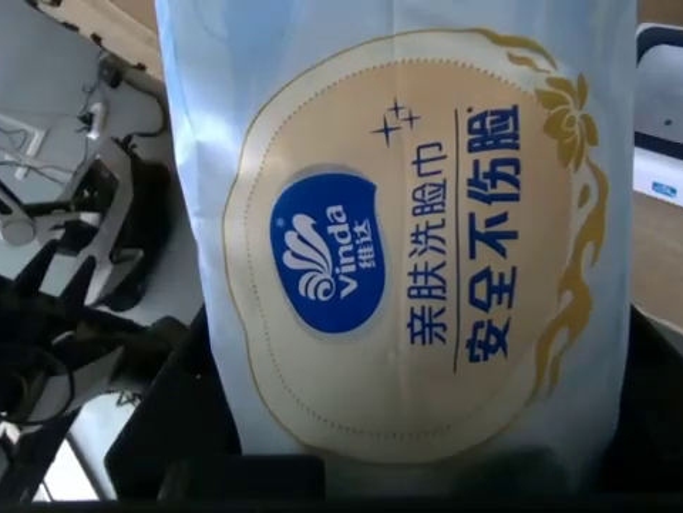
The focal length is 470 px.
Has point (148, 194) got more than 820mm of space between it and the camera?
Yep.

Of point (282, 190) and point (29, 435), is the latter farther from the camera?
Yep.

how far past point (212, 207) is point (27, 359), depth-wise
497mm.

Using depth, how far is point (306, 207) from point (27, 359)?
638mm.

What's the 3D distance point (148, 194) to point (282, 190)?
1860mm.

